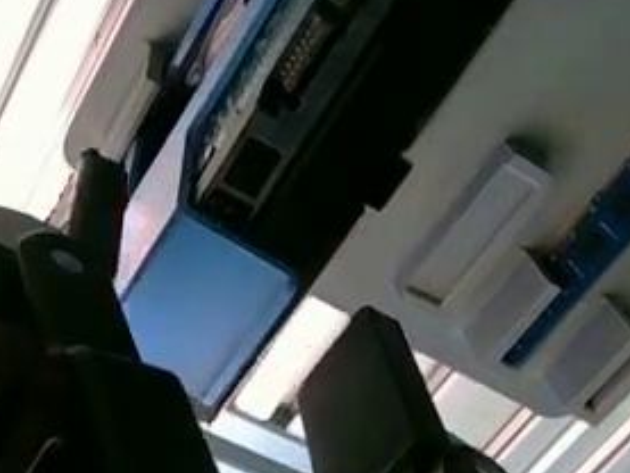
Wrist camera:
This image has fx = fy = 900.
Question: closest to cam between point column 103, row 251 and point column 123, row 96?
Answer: Point column 103, row 251.

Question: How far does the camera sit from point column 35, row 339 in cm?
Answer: 10.0 cm.

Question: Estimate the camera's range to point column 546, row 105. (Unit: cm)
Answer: 28.9 cm.

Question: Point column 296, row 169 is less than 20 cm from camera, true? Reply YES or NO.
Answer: YES.

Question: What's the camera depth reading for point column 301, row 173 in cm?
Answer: 13.2 cm.

